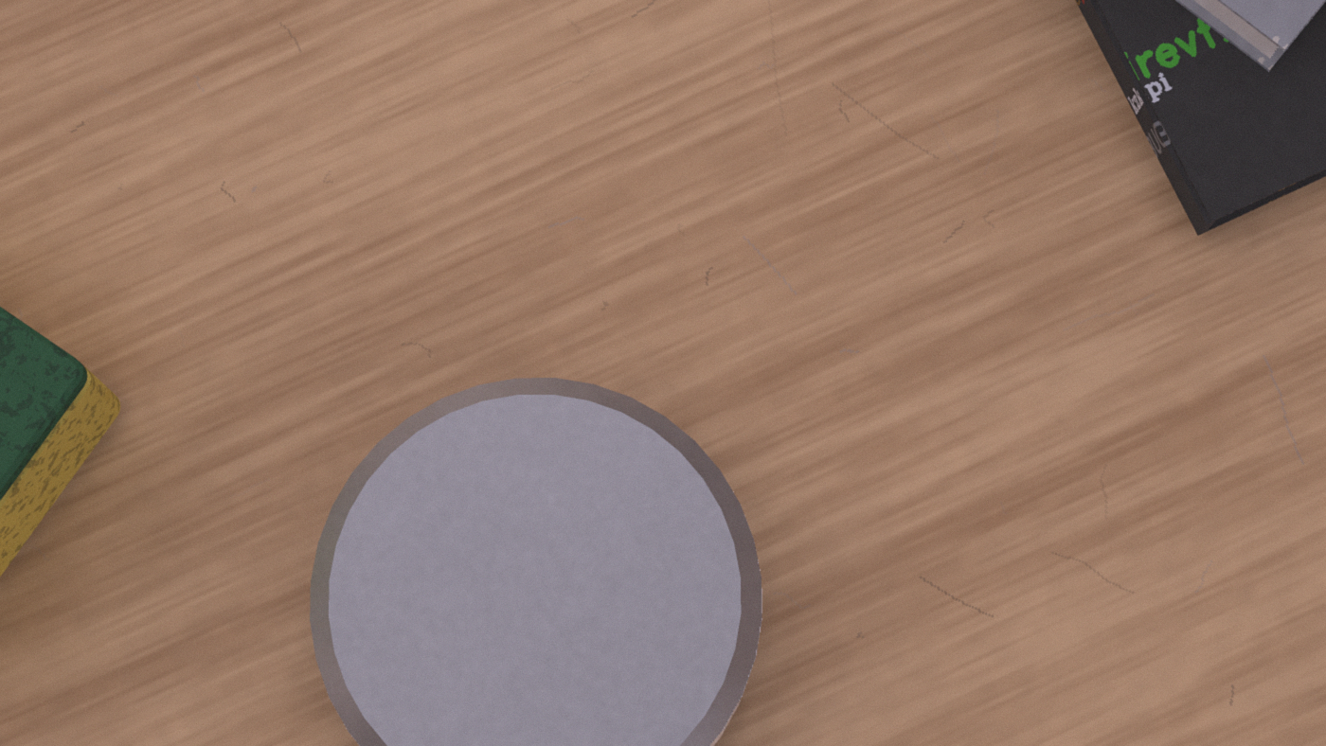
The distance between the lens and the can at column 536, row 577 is 50.9 centimetres.
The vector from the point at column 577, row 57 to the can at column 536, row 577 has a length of 11.8 centimetres.
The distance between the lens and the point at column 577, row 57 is 56.5 centimetres.
